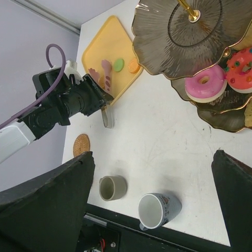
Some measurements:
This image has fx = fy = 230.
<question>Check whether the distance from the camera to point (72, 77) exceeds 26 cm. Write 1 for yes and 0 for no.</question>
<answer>1</answer>
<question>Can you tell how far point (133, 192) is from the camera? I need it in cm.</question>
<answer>61.8 cm.</answer>
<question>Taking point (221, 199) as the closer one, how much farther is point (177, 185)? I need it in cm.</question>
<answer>39.8 cm.</answer>
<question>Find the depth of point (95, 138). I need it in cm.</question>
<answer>78.5 cm.</answer>
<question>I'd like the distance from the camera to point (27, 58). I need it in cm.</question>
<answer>88.1 cm.</answer>
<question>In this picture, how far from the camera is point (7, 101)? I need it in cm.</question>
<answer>83.1 cm.</answer>
